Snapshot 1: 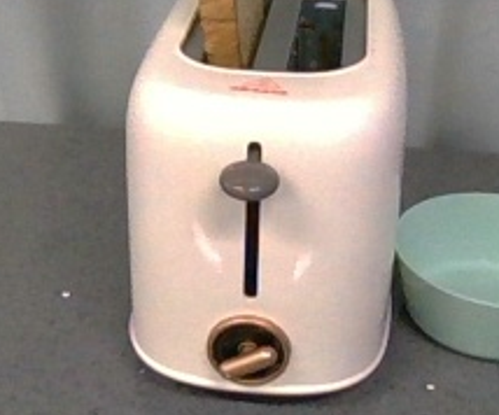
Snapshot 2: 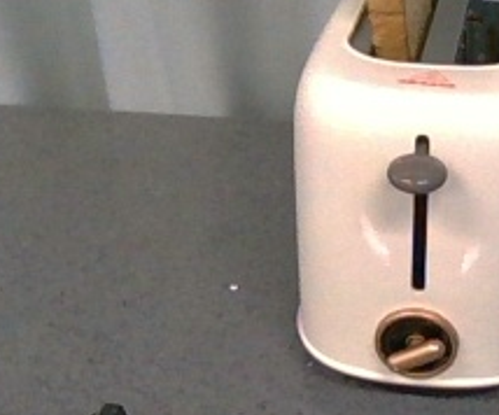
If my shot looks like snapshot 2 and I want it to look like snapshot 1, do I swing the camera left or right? Right
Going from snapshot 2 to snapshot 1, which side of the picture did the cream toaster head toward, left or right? Left
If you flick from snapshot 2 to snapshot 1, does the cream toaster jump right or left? Left
